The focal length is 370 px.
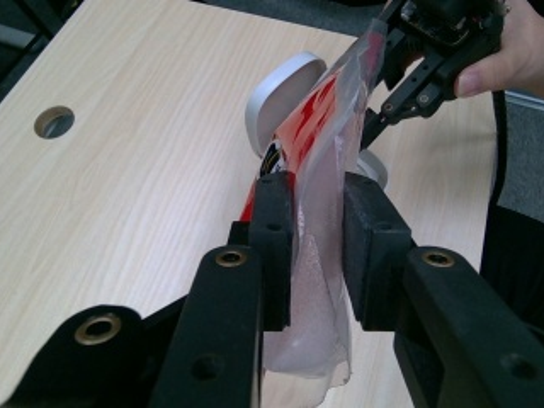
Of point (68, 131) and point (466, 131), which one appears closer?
point (466, 131)

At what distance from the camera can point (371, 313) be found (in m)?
0.09

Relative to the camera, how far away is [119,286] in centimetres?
37.5

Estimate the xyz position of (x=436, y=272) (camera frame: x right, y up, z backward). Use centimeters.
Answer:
(3.2, -1.3, -7.1)

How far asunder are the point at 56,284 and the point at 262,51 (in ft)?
1.21

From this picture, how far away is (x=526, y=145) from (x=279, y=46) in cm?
98.9

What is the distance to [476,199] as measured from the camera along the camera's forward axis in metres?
0.39

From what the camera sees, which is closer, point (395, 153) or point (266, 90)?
point (266, 90)

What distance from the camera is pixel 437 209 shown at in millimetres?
386

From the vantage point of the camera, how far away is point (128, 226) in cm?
40.1

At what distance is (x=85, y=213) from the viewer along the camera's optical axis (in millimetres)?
411

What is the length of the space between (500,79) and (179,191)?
318 millimetres

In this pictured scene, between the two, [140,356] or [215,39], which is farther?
[215,39]

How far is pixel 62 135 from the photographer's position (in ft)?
1.50

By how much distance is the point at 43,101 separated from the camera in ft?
1.58

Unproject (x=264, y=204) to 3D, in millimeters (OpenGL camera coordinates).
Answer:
(-2, 0, -96)

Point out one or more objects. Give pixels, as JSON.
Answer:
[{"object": "film", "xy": [315, 247]}]

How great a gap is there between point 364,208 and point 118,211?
372mm
